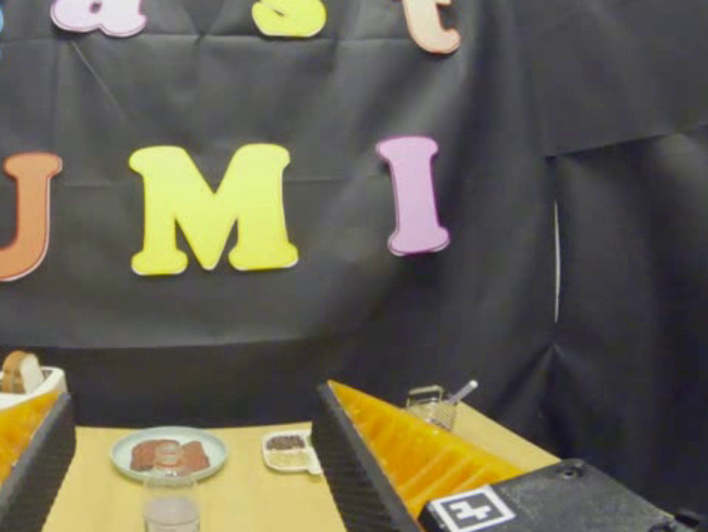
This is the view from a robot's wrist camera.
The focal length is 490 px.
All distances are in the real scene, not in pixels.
A straight line from the spot at 202,83 to the spot at 454,141 would be 61.7cm long.
From the viewpoint of this photo, the spot at 42,79 is 80.9cm away.
Relative to the camera, the spot at 450,27 sits at a depth of 117.3cm.
Looking through the camera, the spot at 202,83 is about 94.3cm away.
Of the spot at 454,141 and the spot at 43,78, the one in front from the camera's view is the spot at 43,78.
The depth of the spot at 281,234 is 100.4cm.
The distance from the spot at 450,27 to the spot at 43,78 is 105.5cm.
